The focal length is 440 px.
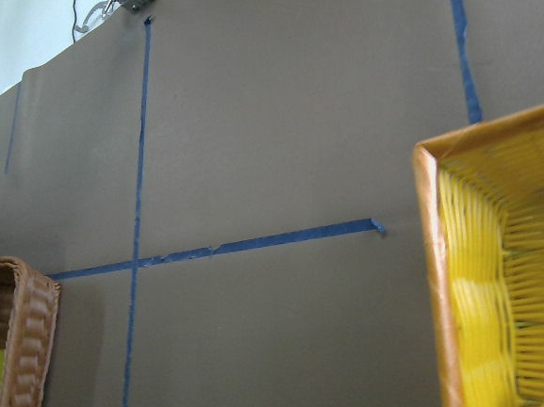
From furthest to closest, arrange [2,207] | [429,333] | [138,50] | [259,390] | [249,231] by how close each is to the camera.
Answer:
[2,207], [138,50], [249,231], [259,390], [429,333]

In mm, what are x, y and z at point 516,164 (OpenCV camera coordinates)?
(151, -24, 266)

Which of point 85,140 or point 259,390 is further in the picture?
point 85,140

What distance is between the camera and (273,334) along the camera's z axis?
1.292 feet

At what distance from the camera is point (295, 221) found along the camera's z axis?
1.325 feet

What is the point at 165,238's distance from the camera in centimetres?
51.0

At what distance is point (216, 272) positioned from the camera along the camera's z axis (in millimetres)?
451

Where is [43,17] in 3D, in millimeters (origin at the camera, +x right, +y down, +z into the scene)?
(-590, -482, 1123)

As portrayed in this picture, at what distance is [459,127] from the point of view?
33.1 centimetres

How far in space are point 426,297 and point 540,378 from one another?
84 millimetres

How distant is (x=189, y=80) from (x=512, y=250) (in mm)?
408

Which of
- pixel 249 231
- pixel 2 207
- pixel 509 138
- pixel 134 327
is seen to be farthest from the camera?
pixel 2 207

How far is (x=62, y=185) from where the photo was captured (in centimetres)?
67.8

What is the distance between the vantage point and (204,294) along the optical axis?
455 millimetres

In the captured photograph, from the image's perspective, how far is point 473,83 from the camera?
0.331m

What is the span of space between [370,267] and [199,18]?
39.2 cm

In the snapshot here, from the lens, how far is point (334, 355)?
0.356 m

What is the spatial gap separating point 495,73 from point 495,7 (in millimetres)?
57

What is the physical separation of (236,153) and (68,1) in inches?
34.01

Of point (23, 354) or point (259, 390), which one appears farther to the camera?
point (23, 354)

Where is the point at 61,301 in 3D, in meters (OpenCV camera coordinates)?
(-0.290, 0.136, 0.610)

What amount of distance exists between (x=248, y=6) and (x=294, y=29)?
8.7 cm

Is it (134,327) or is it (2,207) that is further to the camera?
(2,207)
